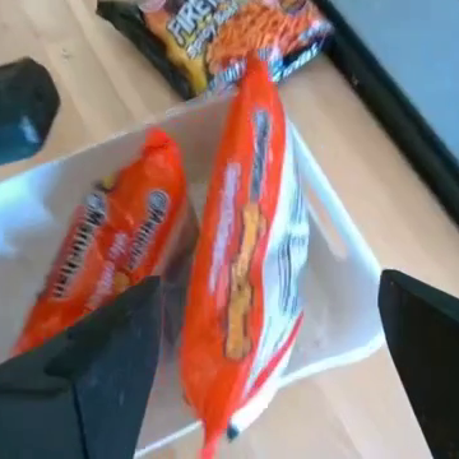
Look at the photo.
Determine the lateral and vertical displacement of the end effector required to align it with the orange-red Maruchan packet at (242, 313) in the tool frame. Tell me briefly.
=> You'd move 0.005 m to the left and 0.024 m down.
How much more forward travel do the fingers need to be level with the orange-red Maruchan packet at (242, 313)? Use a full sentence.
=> The approach-axis offset between the TCP and the orange-red Maruchan packet at (242, 313) is 0.033 m.
